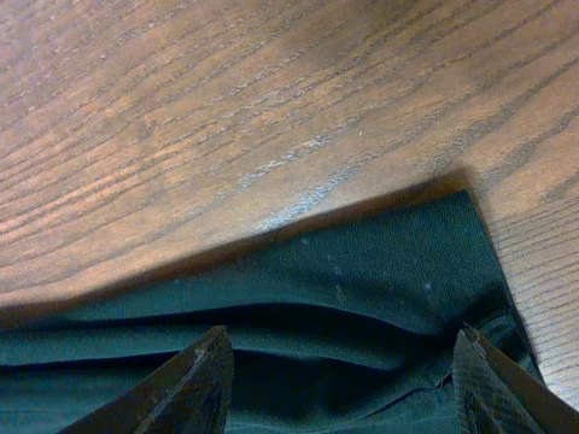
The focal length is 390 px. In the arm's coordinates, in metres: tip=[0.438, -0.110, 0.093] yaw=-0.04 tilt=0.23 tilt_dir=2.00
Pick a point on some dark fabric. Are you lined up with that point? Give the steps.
Dark fabric: pixel (343, 306)
Going straight down, the gripper lands at: (366, 243)
Gap right in the picture ≈ -0.011 m
Gap up in the picture ≈ -0.033 m
Picture right, in the arm's axes = (cos(yaw), sin(yaw)) = (cos(-0.04), sin(-0.04)) = (0.999, -0.040)
Picture up, in the arm's axes = (-sin(yaw), cos(yaw)) = (0.040, 0.999)
Move = gap right × picture right + gap up × picture up = -0.011 × (0.999, -0.040) + (-0.033) × (0.040, 0.999) = (-0.012, -0.033) m
Target = tip + move = (0.438, -0.110) + (-0.012, -0.033) = (0.426, -0.143) m
Distance to move = √((-0.012)² + (-0.033)²) = 0.035 m
Lined up (within 0.02 m)? 0.035 ≥ 0.02, so no
